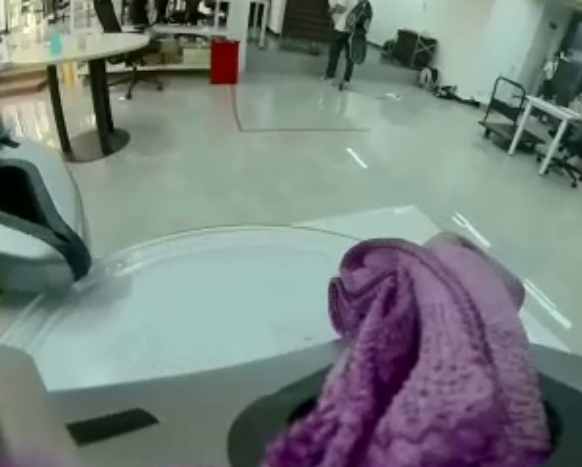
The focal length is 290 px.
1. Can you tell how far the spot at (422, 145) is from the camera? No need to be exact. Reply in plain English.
Close to 2.8m.
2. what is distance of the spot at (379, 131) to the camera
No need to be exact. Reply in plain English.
Roughly 3.0m from the viewpoint.
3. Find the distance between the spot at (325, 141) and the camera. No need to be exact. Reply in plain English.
Roughly 2.7m from the viewpoint.
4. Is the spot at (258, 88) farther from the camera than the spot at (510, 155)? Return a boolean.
true
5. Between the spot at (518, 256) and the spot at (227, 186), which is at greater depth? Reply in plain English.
My answer is the spot at (227, 186).
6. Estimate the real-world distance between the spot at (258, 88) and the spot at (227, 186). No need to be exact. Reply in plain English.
They're about 2.2m apart.
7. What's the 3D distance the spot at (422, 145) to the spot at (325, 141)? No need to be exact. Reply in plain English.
Approximately 1.0m.
